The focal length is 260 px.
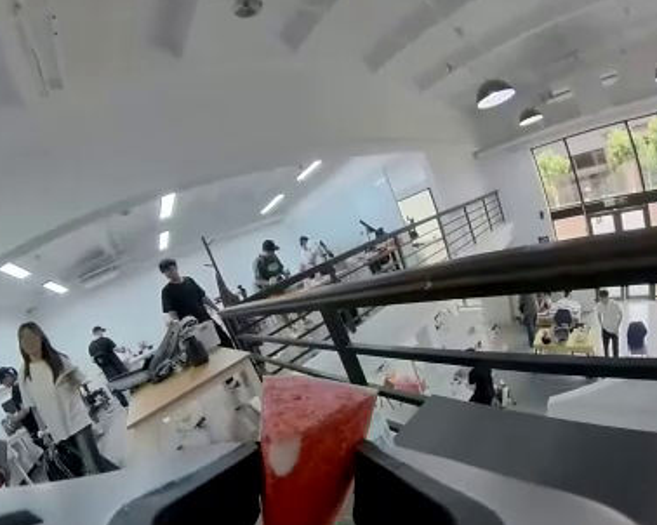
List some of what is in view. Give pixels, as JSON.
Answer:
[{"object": "wedge", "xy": [305, 466]}]

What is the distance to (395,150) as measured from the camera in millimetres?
4275

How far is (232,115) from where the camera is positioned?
104.73 inches

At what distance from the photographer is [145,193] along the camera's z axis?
78.48 inches

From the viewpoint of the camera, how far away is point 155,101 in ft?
7.193

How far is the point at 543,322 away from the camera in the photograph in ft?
16.349

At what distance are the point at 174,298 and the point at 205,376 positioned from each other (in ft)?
6.030

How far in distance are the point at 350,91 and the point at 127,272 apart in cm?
637.4

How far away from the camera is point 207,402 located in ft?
9.160

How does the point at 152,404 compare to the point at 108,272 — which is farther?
the point at 108,272

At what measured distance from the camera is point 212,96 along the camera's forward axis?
256.7 centimetres

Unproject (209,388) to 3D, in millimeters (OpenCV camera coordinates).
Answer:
(-701, 720, 1327)

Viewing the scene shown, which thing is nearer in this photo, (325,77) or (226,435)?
(226,435)

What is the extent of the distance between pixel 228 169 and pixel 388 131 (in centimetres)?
276.4

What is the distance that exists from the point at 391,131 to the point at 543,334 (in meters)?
4.651

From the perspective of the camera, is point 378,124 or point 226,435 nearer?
point 226,435

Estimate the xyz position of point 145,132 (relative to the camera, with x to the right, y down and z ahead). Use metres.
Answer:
(-1.654, -1.287, 2.101)

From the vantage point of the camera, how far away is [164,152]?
85.73 inches
